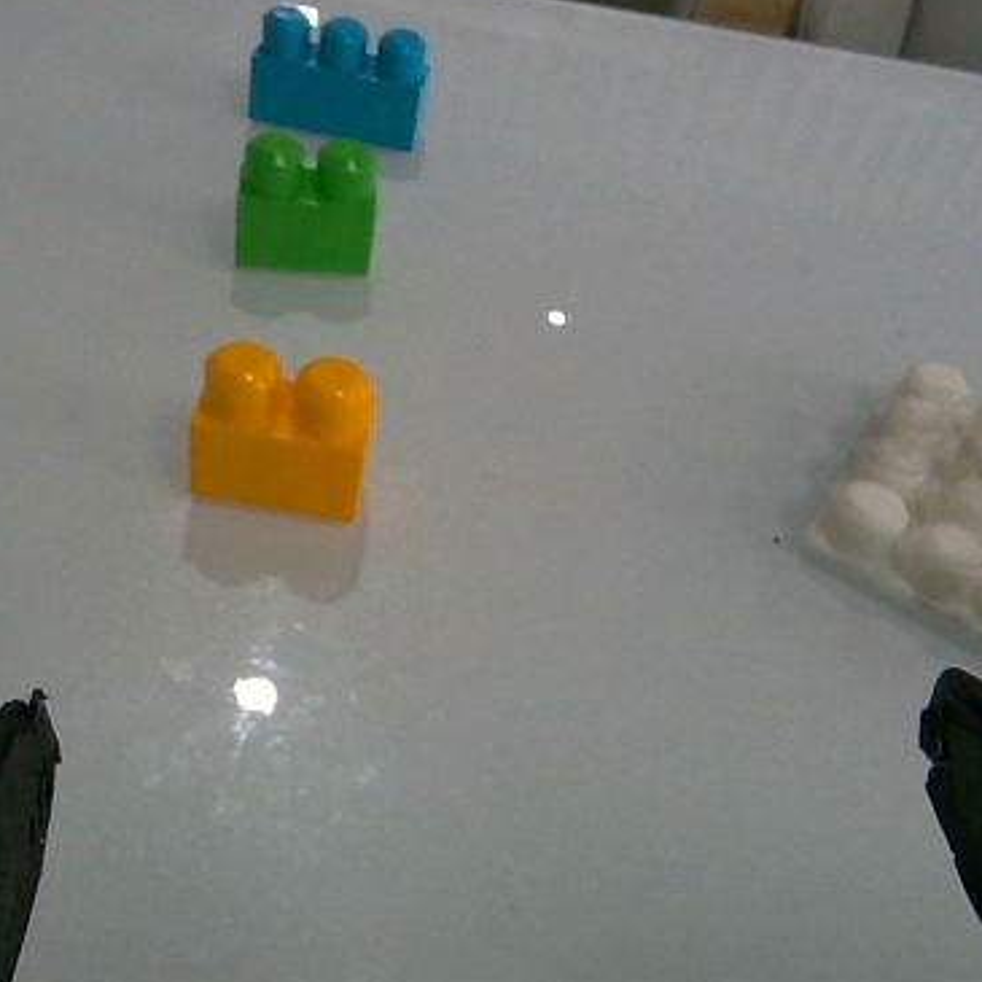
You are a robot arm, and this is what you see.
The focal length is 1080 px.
The approach-axis offset between the TCP and the block near <275, 442> is 248 millimetres.
To be in line with the block near <275, 442>, the fingertips should slide 39 millimetres left.
